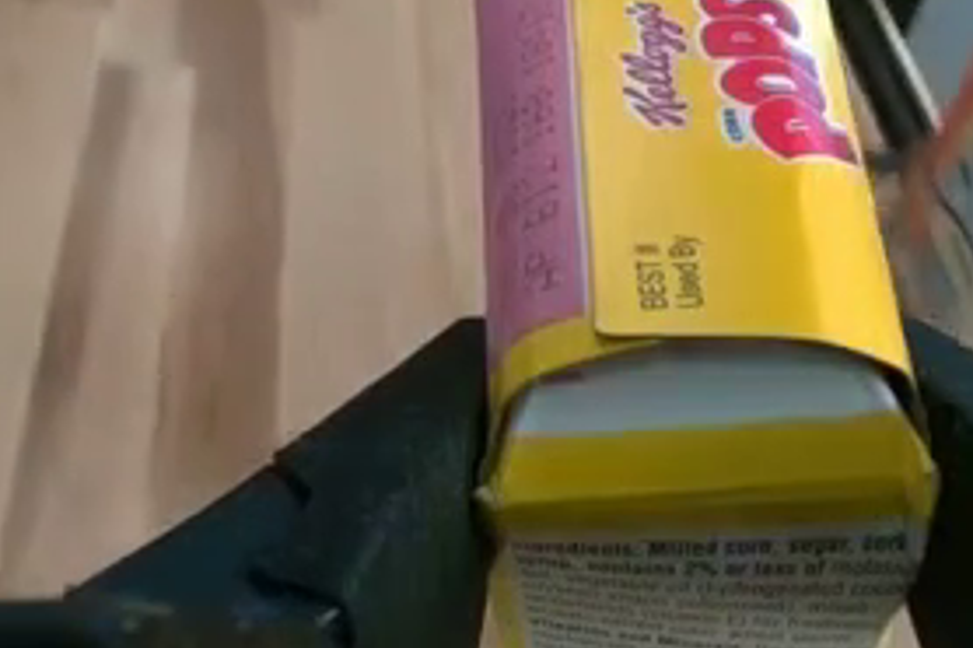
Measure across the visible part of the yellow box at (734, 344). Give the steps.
Actual size ≈ 3.2 cm
Endpoints: (492, 348), (902, 342)
Size in the image = √((902 − 492)² + (348 − 342)²) = 410 px
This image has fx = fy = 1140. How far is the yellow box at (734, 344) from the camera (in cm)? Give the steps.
Distance from the camera = focal length × actual size / size in the image = 1140 × 3.2 / 410 = 8.9 cm
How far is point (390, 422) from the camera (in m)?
0.081
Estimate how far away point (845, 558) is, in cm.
9.1
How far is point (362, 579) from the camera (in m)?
0.063
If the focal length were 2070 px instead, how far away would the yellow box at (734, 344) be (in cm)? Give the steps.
Distance from the camera = focal length × actual size / size in the image = 2070 × 3.2 / 410 = 16.2 cm
